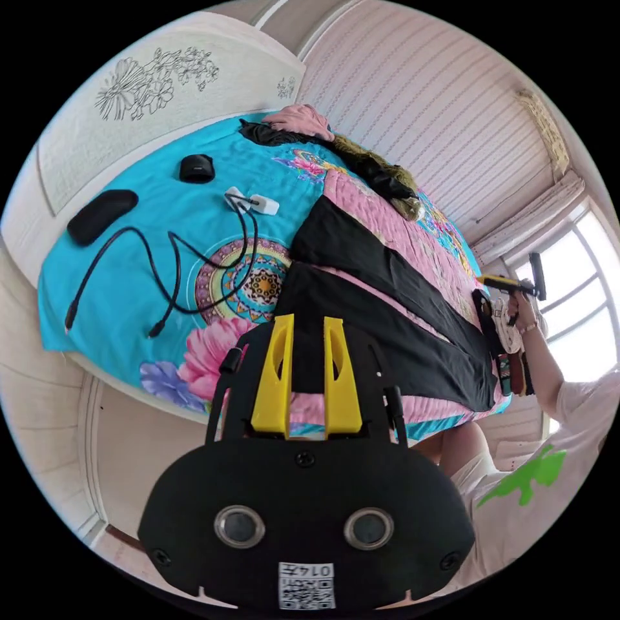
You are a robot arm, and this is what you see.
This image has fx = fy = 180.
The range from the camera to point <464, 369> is 0.49 metres.
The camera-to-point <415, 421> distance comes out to 0.35 metres.
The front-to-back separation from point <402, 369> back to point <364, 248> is 0.11 metres.
